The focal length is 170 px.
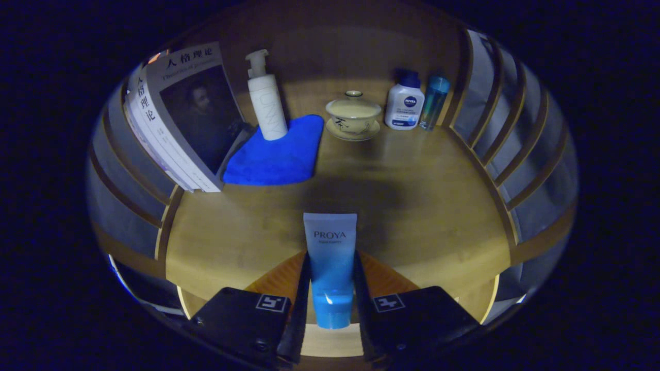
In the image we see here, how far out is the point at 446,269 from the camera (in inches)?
4.97

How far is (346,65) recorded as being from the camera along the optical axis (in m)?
0.185

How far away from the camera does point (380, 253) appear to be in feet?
0.487

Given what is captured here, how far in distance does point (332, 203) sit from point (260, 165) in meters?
0.112

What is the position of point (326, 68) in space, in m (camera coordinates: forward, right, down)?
(0.191, -0.012, -0.214)

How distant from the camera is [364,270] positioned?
0.102 m

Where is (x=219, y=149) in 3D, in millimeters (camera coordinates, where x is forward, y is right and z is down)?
(205, -179, -69)

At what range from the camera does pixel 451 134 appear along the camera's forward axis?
25.8cm

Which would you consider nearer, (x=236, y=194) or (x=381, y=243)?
(x=381, y=243)

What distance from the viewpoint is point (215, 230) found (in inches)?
6.55

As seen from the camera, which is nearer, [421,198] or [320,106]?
[421,198]

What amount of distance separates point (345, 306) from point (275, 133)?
10.83 inches

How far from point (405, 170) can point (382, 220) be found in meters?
0.091

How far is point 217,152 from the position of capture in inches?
7.96

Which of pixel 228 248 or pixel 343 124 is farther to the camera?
pixel 343 124

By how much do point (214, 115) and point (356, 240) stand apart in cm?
27.8

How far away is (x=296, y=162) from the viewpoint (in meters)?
0.204

